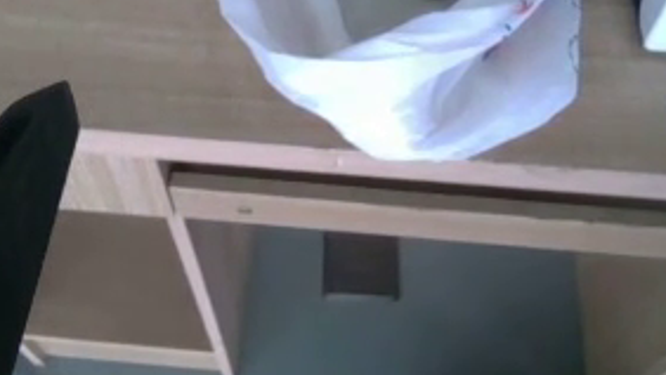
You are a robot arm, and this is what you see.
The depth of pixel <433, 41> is 391 millimeters.
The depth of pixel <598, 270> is 1045 millimeters.
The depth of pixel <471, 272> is 1152 millimeters.
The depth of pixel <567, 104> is 470 millimeters.
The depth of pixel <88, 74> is 464 millimeters.
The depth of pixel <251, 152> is 449 millimeters.
